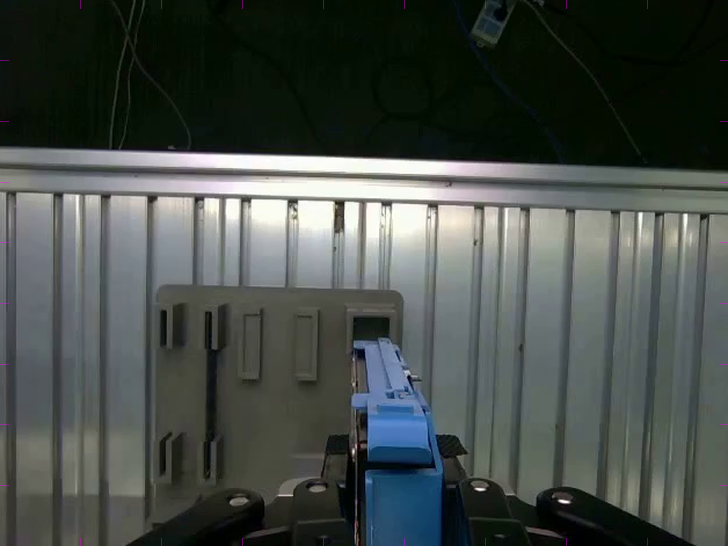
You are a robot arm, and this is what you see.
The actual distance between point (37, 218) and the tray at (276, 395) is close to 254 millimeters.
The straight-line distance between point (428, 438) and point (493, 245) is 293 millimeters.
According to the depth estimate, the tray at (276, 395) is 386 millimeters from the camera.
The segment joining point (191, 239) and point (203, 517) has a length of 323 millimeters.
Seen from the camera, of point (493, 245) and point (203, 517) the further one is point (493, 245).
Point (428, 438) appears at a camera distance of 128 millimeters.
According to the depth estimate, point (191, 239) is 391 millimeters from the camera.
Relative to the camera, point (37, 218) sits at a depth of 387 millimeters.
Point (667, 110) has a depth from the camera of 1227 millimeters.
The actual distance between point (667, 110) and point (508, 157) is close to 448 millimeters.
